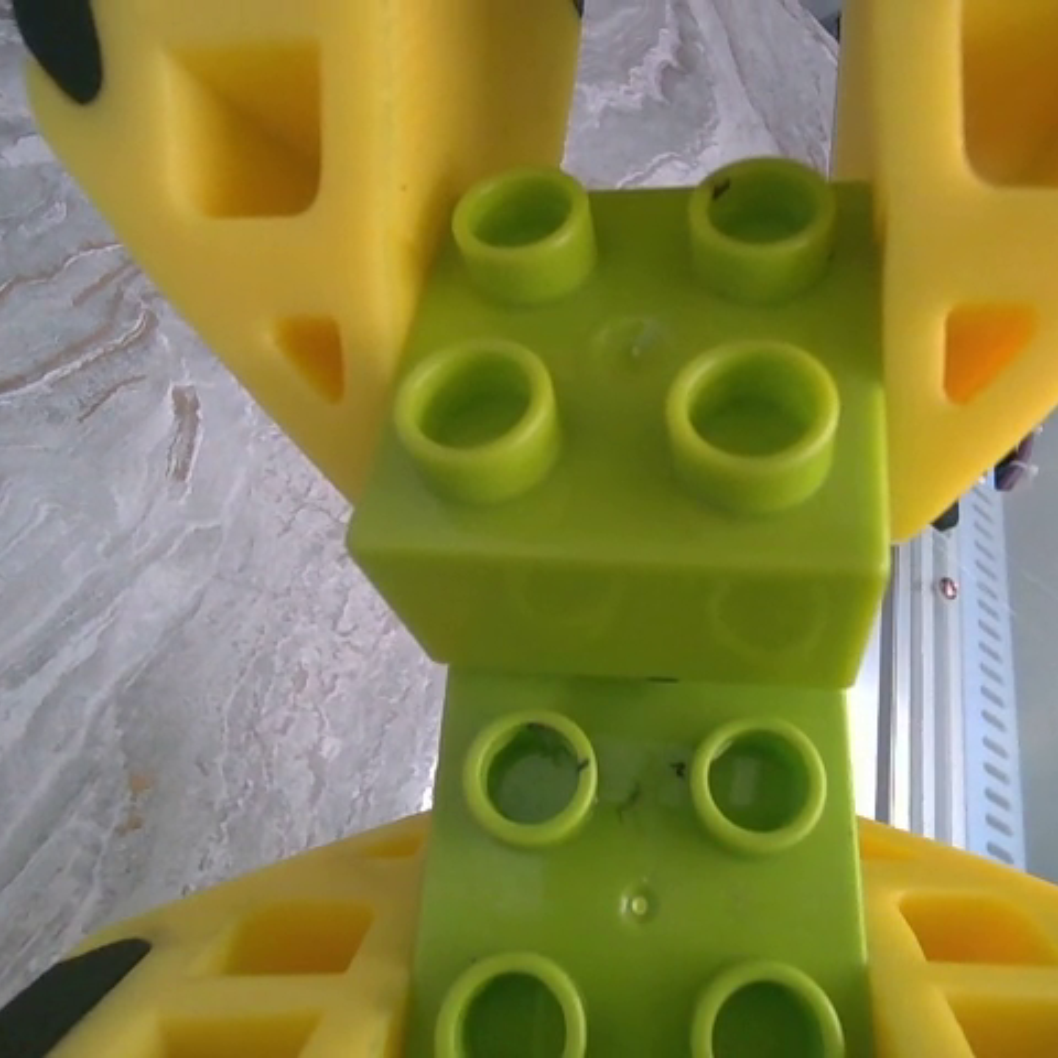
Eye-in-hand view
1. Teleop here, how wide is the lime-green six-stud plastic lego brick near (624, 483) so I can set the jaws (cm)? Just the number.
2.9
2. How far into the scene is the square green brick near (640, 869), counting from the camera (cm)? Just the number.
6.0
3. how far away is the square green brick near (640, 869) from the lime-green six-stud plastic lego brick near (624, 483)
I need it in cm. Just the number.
2.8
